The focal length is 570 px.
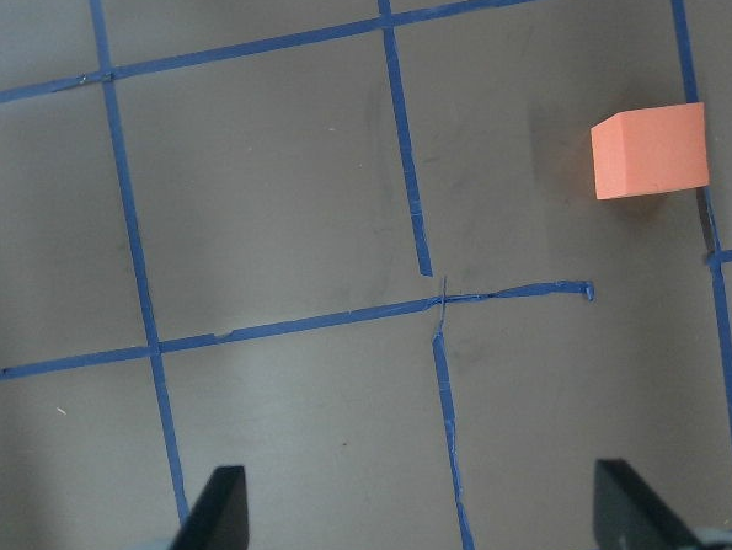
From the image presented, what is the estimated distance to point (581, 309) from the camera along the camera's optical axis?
478 millimetres

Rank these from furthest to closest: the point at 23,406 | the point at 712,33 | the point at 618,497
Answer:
1. the point at 23,406
2. the point at 712,33
3. the point at 618,497

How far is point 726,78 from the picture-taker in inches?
18.09

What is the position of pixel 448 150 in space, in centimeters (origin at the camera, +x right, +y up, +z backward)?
(6.9, 10.4, -47.6)

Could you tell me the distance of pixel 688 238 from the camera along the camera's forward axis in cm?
46.9

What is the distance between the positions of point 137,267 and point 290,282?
0.440 ft

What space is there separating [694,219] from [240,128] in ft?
1.267

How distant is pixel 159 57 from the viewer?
484 millimetres

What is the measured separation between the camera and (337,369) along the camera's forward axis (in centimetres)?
49.2

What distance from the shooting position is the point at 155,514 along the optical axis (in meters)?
0.509

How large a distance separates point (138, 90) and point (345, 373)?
0.299m

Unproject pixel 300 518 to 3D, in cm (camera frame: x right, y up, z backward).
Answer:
(-5.7, -21.3, -50.2)

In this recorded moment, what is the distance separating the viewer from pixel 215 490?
0.431ft

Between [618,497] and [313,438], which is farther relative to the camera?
[313,438]

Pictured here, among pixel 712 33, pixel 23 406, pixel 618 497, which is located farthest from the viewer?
pixel 23 406

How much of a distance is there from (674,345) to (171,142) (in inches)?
18.02

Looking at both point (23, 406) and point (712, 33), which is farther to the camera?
point (23, 406)

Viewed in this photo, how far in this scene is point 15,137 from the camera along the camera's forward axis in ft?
1.623

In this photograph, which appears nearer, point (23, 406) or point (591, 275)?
point (591, 275)

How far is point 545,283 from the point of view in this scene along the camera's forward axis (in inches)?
18.82

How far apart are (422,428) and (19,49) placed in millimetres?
475

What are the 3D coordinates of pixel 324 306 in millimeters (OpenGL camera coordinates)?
(-36, -27, -489)

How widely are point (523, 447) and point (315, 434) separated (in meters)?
0.179
